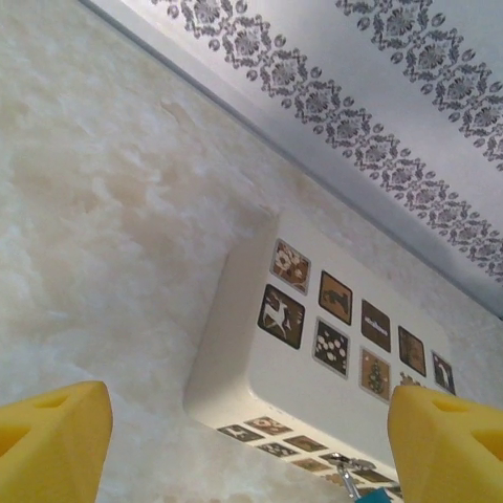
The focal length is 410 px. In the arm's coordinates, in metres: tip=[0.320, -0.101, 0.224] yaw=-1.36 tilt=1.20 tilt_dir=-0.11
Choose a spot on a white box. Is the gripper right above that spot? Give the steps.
White box: pixel (272, 381)
Going straight down, the gripper lands at: (8, 490)
Error right in the picture ≈ 0.118 m
Error up in the picture ≈ 0.065 m
Picture right, in the arm's axes = (cos(yaw), sin(yaw)) = (cos(-1.36), sin(-1.36)) = (0.209, -0.978)
Picture up, in the arm's axes = (-sin(yaw), cos(yaw)) = (0.978, 0.209)
Move = error right × picture right + error up × picture up = 0.118 × (0.209, -0.978) + 0.065 × (0.978, 0.209) = (0.088, -0.102) m
Goal = tip + move = (0.320, -0.101) + (0.088, -0.102) = (0.408, -0.203) m
Distance to move = √(0.088² + (-0.102)²) = 0.135 m
Lined up (within 0.02 m)? 0.135 ≥ 0.02, so no
